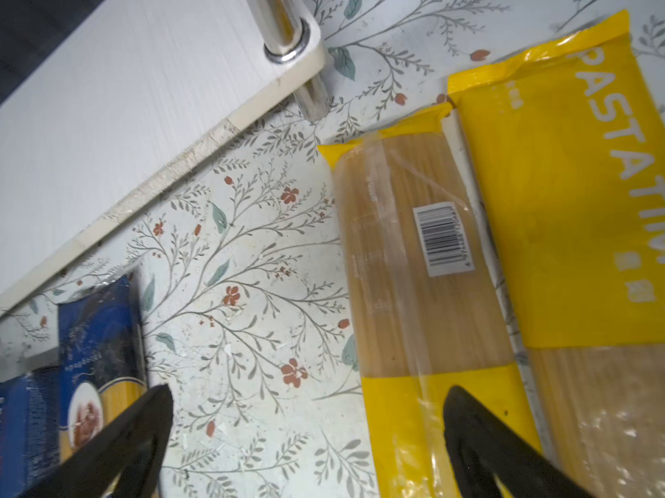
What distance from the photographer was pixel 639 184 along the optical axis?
0.145 meters

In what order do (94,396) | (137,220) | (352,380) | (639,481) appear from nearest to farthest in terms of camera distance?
1. (639,481)
2. (352,380)
3. (94,396)
4. (137,220)

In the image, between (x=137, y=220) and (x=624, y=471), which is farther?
(x=137, y=220)

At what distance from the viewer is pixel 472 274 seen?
0.158 m

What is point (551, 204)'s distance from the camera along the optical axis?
15.4cm

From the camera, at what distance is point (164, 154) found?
18.0cm

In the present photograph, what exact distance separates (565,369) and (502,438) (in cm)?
10.1

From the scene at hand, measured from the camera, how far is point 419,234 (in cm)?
16.5

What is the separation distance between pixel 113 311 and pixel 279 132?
0.203m

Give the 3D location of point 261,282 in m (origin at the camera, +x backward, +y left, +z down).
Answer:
(-0.217, 0.057, 0.025)

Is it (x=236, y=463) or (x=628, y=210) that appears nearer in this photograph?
(x=628, y=210)

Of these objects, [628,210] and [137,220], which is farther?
[137,220]

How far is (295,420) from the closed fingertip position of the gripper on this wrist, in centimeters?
11.7

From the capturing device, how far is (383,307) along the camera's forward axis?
0.541 feet

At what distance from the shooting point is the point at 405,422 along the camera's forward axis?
0.153 m

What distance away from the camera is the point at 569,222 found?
0.150m

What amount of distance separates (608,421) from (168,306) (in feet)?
0.936

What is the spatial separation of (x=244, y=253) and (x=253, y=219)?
1.08 inches

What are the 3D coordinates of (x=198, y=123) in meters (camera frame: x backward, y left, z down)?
(-0.177, 0.089, -0.078)

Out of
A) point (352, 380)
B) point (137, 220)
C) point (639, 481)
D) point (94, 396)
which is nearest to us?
point (639, 481)

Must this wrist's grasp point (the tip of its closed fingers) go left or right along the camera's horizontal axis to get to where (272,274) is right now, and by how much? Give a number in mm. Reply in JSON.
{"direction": "left", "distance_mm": 38}

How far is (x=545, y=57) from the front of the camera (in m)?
0.173

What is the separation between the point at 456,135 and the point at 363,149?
0.229 feet

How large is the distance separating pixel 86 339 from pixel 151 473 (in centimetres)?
21.2

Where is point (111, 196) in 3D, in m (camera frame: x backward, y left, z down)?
(-0.188, 0.161, -0.036)

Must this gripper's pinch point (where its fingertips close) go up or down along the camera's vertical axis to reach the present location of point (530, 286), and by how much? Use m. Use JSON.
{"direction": "up", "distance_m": 0.030}

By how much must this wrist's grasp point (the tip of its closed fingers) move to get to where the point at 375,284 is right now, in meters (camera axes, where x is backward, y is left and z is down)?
(-0.073, -0.034, -0.029)
